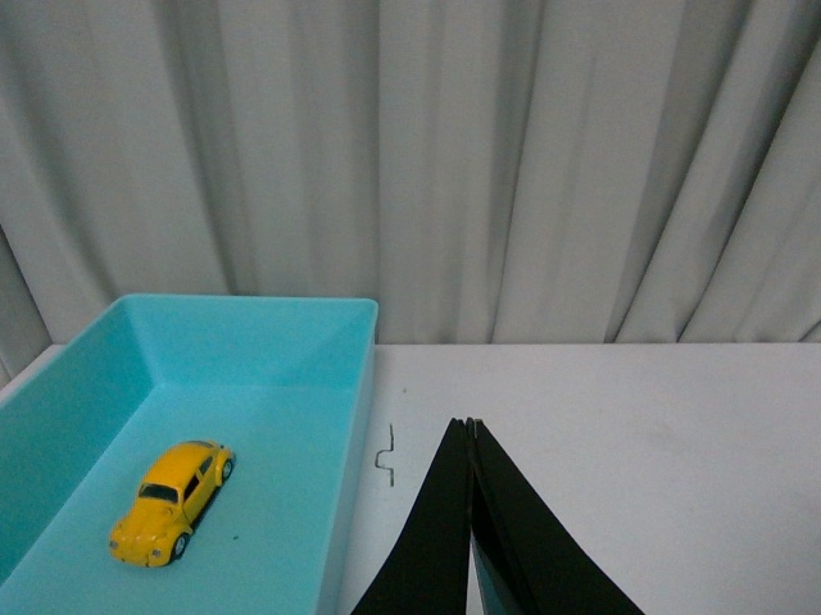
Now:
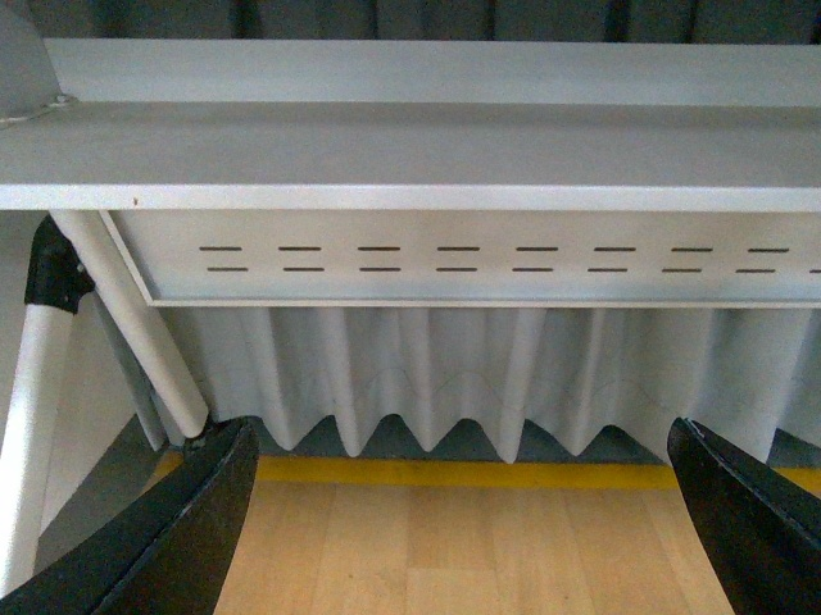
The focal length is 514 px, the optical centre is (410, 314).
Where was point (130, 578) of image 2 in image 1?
on the gripper
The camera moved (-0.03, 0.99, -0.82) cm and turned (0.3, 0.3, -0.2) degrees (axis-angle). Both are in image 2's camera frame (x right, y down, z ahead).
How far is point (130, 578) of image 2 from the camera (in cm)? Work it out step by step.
Match in image 1: it moves with the camera, so can't triangulate
Estimated depth ≈ 6.2 cm
